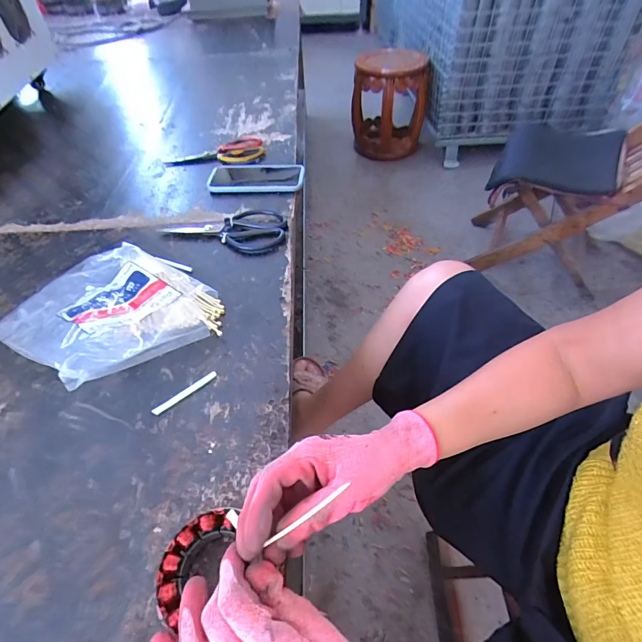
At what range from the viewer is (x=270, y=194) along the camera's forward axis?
0.67 meters

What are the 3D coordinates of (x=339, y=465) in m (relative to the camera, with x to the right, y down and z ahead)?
(0.014, 0.110, 0.296)

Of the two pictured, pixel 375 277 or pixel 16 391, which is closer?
pixel 16 391

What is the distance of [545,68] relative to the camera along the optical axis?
1.46m

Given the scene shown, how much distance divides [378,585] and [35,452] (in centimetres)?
67.6

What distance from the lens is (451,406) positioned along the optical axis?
1.150 ft

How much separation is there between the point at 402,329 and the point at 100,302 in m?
0.41

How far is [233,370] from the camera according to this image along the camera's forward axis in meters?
0.44

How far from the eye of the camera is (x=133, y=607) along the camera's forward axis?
0.982 ft

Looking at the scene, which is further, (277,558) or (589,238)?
(589,238)

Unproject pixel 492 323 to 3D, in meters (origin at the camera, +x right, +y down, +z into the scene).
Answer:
(0.222, 0.003, 0.503)

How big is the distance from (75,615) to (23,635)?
37 mm

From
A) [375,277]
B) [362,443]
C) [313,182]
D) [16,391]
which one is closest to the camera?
[362,443]

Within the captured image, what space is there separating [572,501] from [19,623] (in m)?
0.47

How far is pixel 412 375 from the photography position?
1.837 feet

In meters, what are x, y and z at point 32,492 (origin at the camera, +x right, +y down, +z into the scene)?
(-0.269, 0.160, 0.362)

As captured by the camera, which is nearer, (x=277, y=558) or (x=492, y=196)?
(x=277, y=558)

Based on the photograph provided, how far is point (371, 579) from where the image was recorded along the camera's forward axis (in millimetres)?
775

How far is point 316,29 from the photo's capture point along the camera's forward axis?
232.2 centimetres

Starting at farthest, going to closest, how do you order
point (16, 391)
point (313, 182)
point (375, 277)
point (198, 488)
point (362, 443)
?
point (313, 182) → point (375, 277) → point (16, 391) → point (198, 488) → point (362, 443)

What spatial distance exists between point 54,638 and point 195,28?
165.9cm

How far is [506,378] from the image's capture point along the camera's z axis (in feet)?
1.19

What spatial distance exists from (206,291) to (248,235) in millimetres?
136
